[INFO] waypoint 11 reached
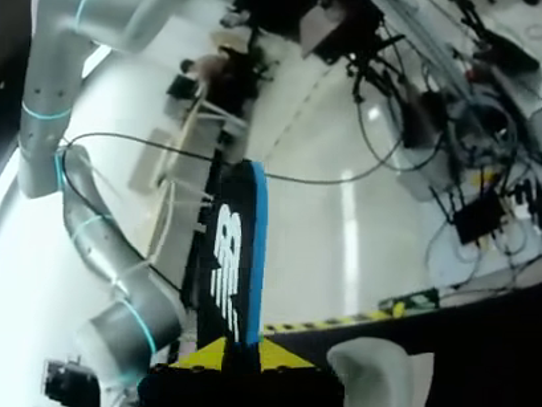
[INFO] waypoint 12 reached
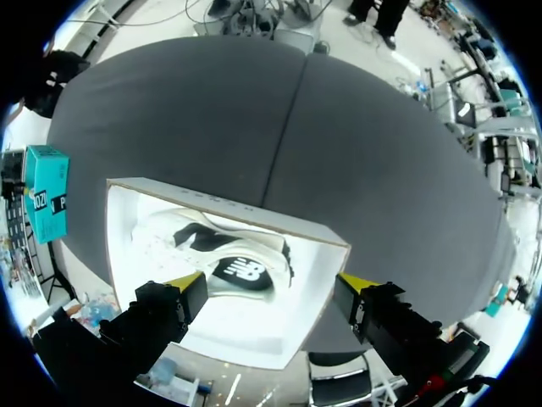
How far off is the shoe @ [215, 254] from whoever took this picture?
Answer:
Around 22 cm.
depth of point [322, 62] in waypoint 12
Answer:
Around 26 cm.
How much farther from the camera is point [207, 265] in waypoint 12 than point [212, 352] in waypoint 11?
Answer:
12 cm.
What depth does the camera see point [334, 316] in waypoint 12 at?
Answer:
Around 34 cm.
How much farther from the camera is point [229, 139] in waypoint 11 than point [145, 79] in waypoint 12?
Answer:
380 cm.
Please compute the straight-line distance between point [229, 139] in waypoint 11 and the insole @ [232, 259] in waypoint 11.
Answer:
Around 411 cm.
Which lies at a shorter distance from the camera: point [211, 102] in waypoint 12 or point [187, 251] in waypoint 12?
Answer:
Point [187, 251] in waypoint 12.
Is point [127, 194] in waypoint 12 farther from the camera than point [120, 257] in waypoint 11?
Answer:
No.
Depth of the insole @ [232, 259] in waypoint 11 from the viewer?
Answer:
Around 11 cm.
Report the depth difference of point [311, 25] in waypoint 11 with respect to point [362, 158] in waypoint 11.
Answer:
Around -57 cm.
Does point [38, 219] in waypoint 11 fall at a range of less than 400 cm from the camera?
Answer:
Yes.
